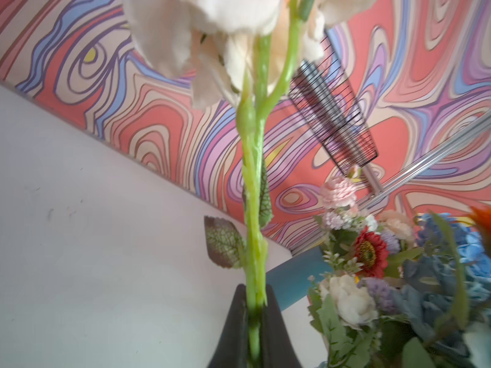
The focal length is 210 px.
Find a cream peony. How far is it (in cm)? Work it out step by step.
Position in the image: (353, 300)
Edge pixels: (337, 310), (363, 287)
Apparent span = √((363 - 337)² + (310 - 287)²) = 35 px
Real span ≈ 4.0 cm
Depth = focal length × real span / apparent span = 210 × 4.0 / 35 = 24.0 cm
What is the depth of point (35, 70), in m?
0.40
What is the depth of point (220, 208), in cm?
72.8
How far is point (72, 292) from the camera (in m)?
0.28
